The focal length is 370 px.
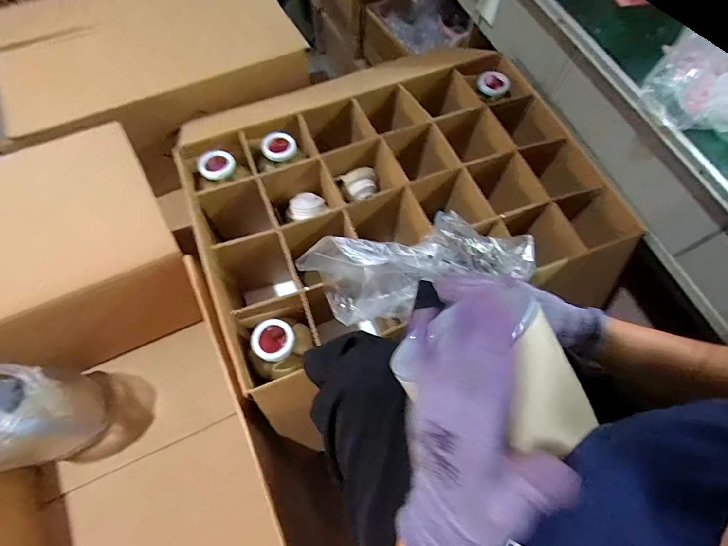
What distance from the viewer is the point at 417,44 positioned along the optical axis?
60.49 inches

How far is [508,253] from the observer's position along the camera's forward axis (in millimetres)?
539

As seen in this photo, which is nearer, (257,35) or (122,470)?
(122,470)

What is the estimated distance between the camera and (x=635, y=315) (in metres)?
0.95

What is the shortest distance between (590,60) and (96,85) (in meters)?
1.30

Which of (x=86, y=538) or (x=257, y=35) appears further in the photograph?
(x=257, y=35)

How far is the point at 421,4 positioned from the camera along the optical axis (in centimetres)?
142.7

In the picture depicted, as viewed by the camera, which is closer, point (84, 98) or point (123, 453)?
point (123, 453)

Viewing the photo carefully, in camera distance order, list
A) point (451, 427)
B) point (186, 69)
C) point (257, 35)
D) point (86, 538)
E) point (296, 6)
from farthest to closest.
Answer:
point (296, 6) > point (186, 69) > point (257, 35) > point (86, 538) > point (451, 427)

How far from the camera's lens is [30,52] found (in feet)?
3.37

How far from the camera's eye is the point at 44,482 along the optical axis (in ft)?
2.33

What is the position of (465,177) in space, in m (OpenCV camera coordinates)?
(0.178, -0.167, 0.639)

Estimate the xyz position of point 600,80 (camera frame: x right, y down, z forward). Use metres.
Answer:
(0.403, -0.328, 0.622)

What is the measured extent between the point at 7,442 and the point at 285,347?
17.59 inches

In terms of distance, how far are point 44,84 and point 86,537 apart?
120.5 centimetres

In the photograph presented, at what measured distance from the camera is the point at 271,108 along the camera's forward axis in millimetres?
953

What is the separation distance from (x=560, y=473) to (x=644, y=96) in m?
0.55

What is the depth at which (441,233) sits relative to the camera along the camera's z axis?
538mm

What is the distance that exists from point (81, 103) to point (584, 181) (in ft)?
4.63

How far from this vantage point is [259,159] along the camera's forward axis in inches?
27.83

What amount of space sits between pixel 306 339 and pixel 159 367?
42.2cm

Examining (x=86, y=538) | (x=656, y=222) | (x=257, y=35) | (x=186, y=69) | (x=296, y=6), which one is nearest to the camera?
(x=656, y=222)

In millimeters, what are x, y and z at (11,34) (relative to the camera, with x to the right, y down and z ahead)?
(-956, -648, 991)
